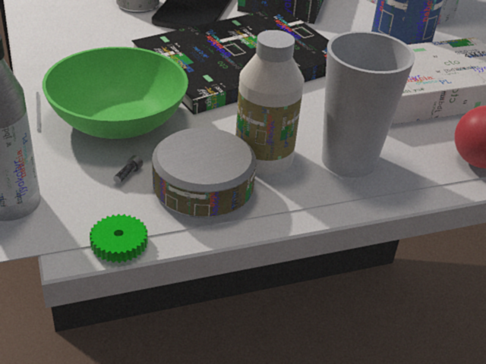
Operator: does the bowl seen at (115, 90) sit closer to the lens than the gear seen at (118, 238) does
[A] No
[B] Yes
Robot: A
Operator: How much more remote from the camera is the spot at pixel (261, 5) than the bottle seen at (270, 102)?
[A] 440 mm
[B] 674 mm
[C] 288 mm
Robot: C
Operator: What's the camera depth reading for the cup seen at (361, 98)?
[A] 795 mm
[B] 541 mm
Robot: B
